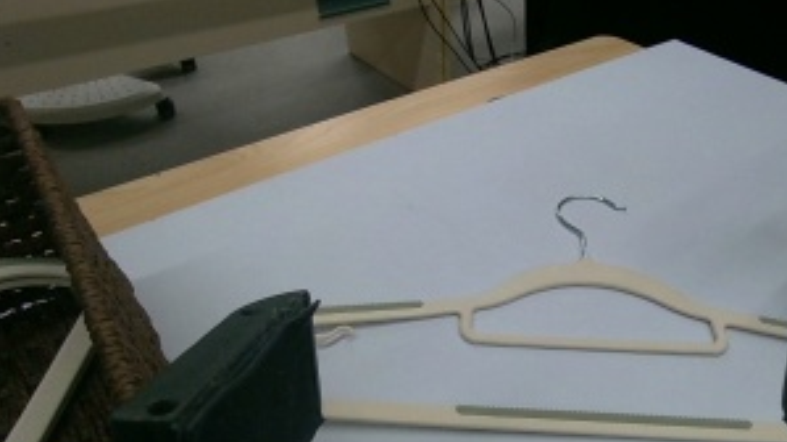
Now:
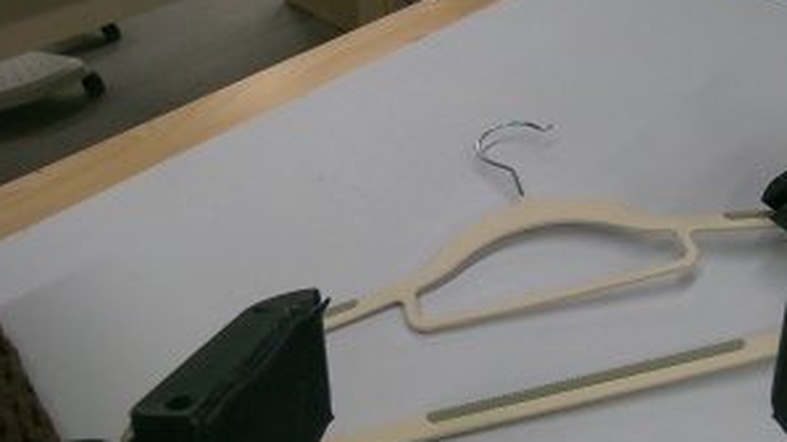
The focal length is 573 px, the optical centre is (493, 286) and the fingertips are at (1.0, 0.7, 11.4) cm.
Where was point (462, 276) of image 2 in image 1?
[521, 307]
